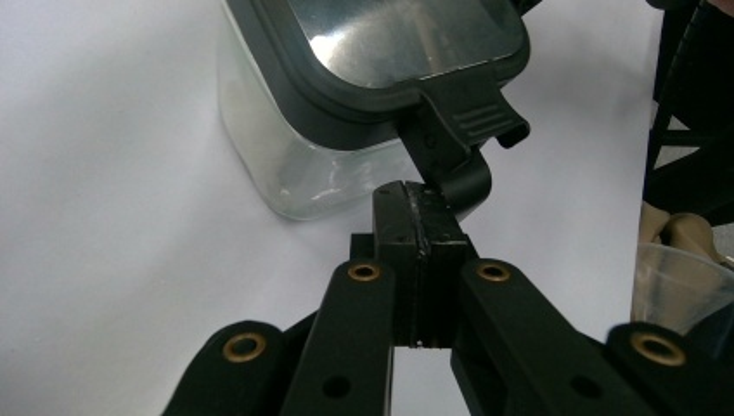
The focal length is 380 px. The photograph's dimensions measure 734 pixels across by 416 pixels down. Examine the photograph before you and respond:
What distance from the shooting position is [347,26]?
0.098 meters

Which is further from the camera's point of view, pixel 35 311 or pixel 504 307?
pixel 35 311

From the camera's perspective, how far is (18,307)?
11.8 cm

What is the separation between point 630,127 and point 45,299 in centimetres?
32.9

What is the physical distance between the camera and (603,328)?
195 mm

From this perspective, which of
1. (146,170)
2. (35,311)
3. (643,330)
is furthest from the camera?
(146,170)

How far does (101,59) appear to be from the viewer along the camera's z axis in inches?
6.02

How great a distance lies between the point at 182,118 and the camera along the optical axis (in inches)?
6.14

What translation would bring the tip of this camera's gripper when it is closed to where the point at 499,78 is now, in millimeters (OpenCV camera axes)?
(30, -41, 0)

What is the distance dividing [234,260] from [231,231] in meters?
0.012

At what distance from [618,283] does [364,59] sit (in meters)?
0.197

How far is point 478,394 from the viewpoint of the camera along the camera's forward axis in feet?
0.228

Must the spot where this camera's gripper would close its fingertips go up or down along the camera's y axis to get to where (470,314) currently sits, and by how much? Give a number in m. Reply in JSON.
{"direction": "down", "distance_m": 0.018}

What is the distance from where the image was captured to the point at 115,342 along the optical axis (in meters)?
0.123

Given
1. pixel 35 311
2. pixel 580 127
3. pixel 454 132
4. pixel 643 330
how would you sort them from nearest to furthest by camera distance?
pixel 643 330
pixel 454 132
pixel 35 311
pixel 580 127

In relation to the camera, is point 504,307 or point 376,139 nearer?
point 504,307

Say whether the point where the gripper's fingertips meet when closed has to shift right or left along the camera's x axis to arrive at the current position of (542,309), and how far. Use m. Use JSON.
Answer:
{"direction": "right", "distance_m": 0.020}

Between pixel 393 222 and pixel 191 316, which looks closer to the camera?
pixel 393 222

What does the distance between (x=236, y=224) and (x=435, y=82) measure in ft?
0.322

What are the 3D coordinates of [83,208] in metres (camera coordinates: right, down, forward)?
(-0.101, 0.000, 0.133)

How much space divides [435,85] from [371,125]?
0.066 ft

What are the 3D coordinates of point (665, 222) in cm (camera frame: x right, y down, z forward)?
(22.6, 1.1, 28.2)

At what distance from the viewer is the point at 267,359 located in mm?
56

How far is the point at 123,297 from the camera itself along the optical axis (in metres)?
0.128

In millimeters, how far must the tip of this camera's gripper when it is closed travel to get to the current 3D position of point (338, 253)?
55

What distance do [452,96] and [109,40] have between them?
152mm

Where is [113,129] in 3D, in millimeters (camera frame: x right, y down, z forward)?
(-99, -31, 145)
